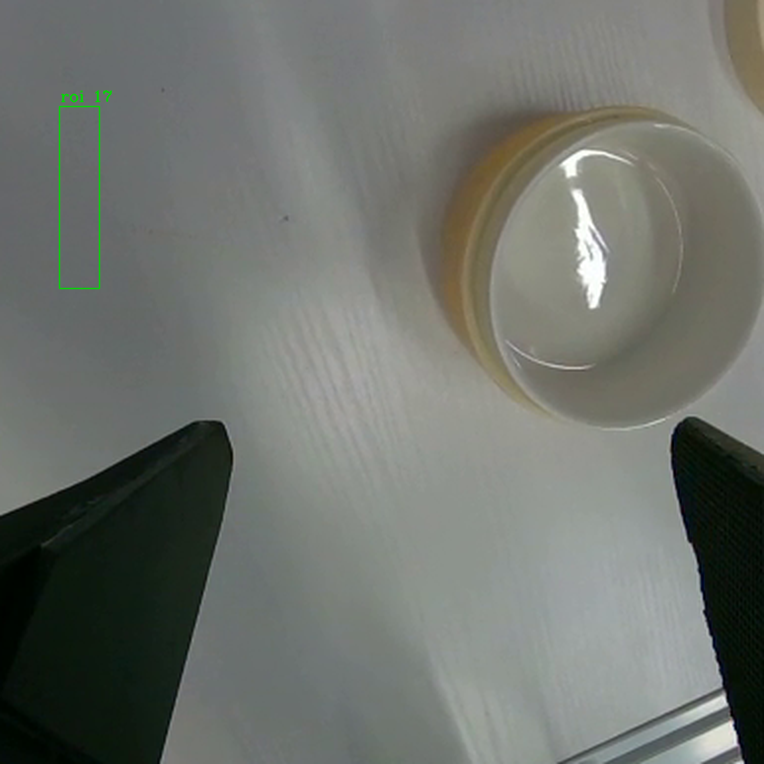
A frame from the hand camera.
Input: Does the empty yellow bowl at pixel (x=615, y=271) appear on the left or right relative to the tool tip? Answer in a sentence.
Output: The empty yellow bowl at pixel (x=615, y=271) lies to the gripper's right.
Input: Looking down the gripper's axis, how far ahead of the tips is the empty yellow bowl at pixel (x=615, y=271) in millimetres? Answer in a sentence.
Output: Ignoring sideways offset, the empty yellow bowl at pixel (x=615, y=271) is ahead of the fingertips along the gripper's axis by 141 millimeters.
